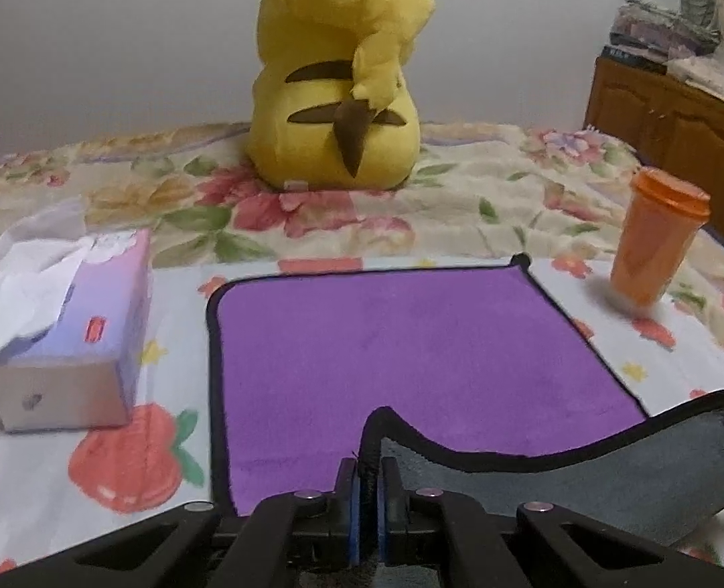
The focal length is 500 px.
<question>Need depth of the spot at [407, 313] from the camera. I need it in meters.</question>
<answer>0.390 m</answer>
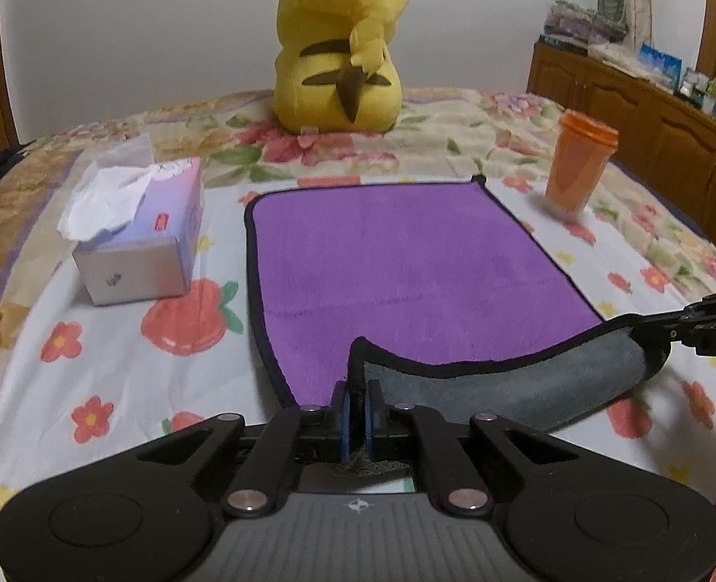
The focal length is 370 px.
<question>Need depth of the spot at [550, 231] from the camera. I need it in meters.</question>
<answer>0.406 m</answer>
